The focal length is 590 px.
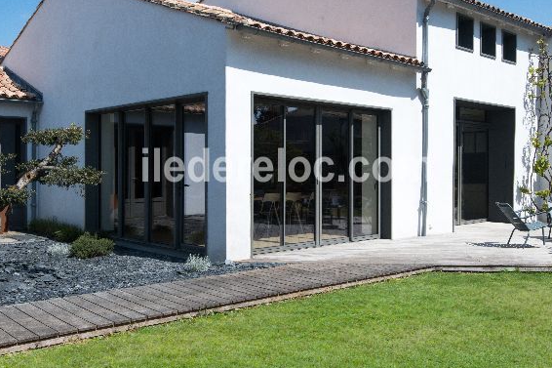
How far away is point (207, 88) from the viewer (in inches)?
369

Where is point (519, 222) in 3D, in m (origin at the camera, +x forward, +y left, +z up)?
(10.85, -4.50, -0.70)

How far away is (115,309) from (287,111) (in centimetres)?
504

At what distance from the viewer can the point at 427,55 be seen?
12.7 metres

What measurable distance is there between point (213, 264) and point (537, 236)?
7.75 m

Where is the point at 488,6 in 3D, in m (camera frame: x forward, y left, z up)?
(13.76, -5.03, 4.21)

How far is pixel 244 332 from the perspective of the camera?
5.67 m

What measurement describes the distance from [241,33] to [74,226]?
646cm

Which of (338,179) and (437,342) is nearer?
(437,342)

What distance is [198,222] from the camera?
10.0 m

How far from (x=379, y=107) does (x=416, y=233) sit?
2.95 m

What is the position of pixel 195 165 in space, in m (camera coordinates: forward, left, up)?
(9.99, 1.36, 0.32)

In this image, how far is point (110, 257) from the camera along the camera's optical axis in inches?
404

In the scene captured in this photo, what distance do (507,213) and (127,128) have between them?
7534mm

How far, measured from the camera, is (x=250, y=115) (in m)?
9.45

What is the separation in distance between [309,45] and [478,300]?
16.9 feet

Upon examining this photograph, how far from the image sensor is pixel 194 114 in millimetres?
10004

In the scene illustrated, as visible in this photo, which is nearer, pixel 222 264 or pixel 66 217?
pixel 222 264

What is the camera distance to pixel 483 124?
1571cm

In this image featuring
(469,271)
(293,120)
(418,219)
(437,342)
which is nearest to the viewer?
(437,342)

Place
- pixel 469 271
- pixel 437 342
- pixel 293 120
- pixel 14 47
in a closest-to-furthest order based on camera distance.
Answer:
pixel 437 342
pixel 469 271
pixel 293 120
pixel 14 47

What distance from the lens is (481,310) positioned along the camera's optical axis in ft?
21.1
